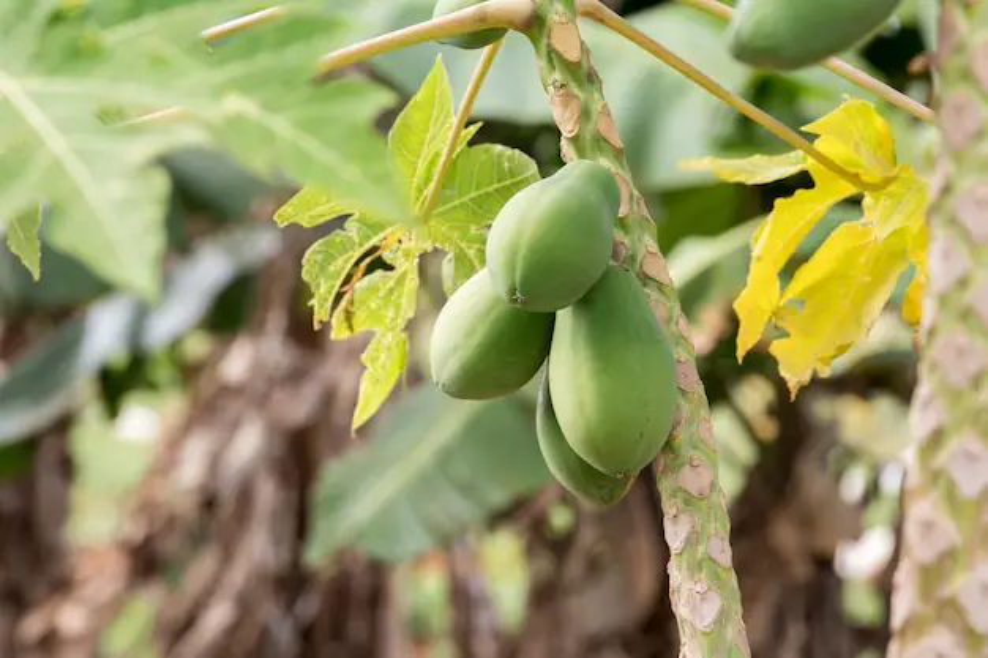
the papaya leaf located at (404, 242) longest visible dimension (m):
0.28
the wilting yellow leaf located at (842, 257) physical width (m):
0.21
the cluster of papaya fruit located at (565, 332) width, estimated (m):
0.16
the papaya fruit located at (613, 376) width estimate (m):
0.09
